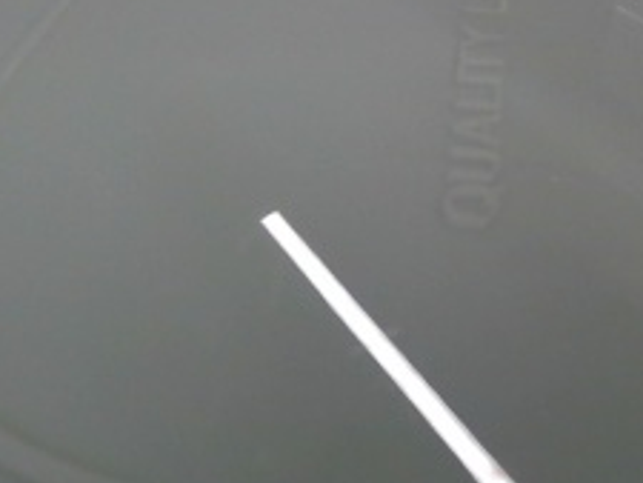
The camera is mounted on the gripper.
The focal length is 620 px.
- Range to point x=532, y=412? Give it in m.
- about 0.161 m
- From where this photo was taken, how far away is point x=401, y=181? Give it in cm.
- about 21.2 cm
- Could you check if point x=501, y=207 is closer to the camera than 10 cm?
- no
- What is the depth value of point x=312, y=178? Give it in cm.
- about 21.8 cm
